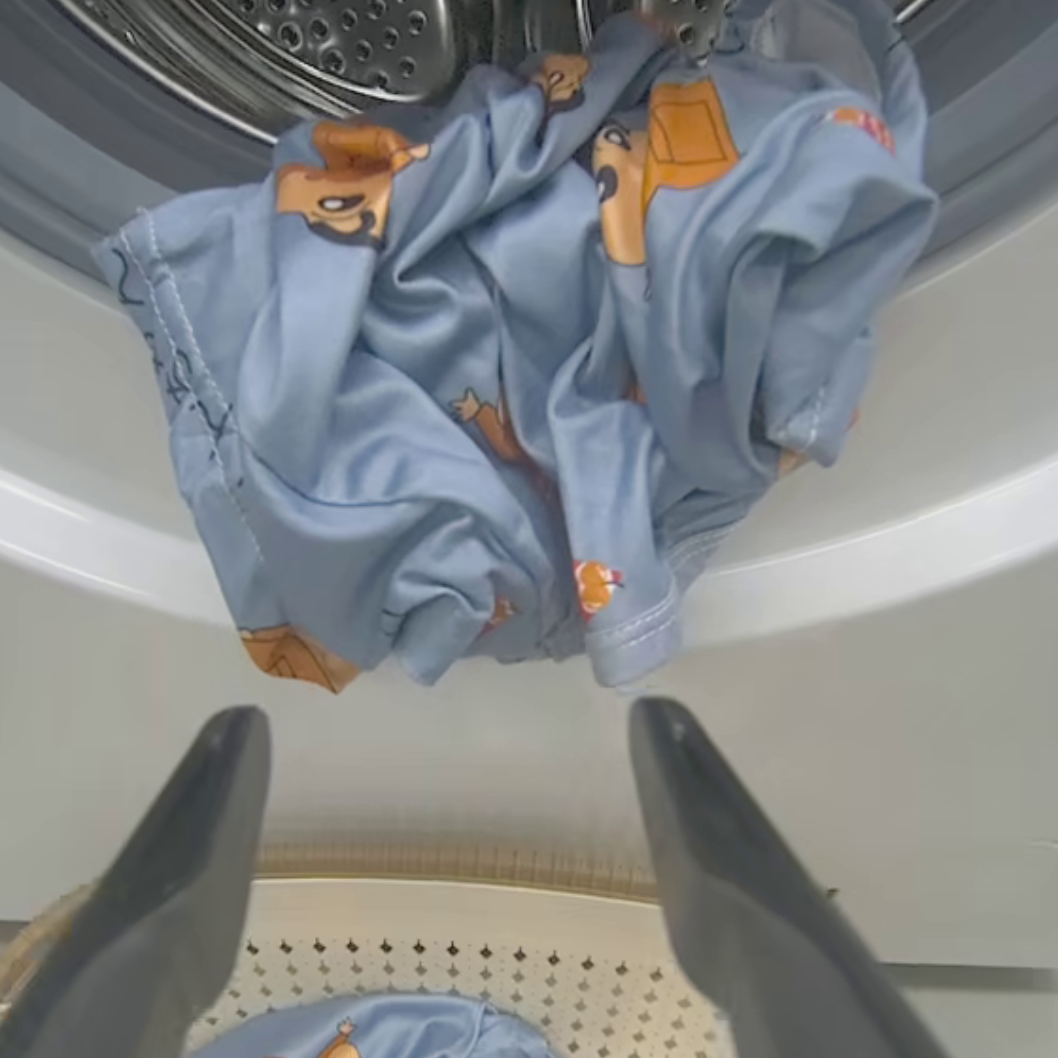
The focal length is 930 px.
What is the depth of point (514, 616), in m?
0.203
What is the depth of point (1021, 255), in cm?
19.7
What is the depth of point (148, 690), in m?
0.281
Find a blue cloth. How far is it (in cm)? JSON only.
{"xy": [505, 329], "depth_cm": 19.6}
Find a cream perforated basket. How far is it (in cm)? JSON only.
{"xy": [522, 934], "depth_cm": 31.7}
